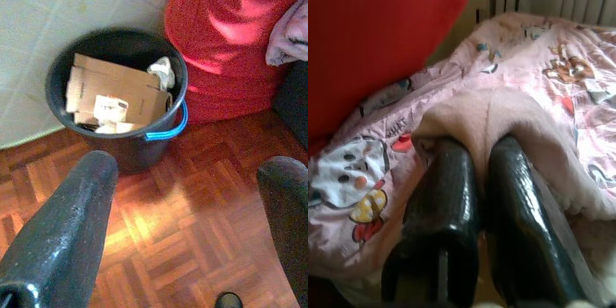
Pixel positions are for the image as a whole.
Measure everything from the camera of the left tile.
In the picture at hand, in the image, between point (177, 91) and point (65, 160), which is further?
point (65, 160)

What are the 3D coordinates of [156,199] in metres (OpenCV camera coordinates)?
(0.008, 0.130, 0.742)

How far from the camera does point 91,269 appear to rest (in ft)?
0.239

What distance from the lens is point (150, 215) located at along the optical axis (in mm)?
723

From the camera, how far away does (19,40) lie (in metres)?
0.552

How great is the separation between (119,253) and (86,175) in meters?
0.660

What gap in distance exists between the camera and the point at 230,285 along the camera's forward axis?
24.74 inches

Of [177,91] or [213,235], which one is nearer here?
[177,91]

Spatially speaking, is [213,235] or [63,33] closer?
[63,33]

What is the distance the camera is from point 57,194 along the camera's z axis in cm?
7.1

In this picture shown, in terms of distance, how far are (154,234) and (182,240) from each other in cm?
7.6

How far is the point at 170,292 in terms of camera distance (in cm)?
63.3

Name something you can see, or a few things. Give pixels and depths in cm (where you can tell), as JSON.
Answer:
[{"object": "black bin", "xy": [123, 151]}, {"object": "parquet floor", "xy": [173, 224], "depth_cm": 70.7}]

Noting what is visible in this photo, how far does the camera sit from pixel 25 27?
1.754 feet

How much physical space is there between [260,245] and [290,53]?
19.57 inches

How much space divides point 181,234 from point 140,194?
16.3 cm

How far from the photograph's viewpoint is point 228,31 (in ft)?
1.758

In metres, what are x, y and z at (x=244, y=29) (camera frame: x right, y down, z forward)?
(0.198, -0.274, 0.554)
